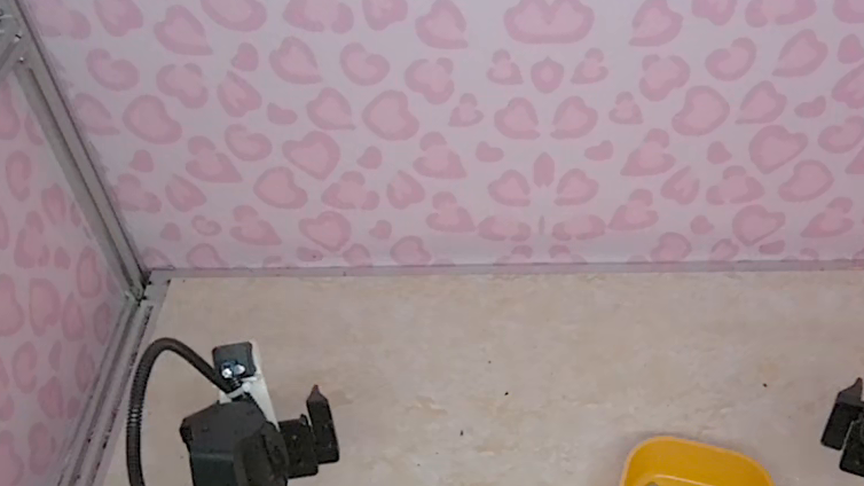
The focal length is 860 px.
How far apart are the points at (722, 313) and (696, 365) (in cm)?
10.6
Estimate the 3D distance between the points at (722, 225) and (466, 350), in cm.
41.1
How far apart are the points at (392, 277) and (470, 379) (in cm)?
22.8
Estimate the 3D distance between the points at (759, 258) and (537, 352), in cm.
38.4
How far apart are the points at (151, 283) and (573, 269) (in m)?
0.620
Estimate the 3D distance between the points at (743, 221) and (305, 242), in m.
0.626
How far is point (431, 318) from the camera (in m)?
1.184
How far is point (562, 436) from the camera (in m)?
1.059
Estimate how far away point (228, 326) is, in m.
1.186
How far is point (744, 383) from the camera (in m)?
1.107
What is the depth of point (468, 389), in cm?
110.7
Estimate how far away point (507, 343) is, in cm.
116.0
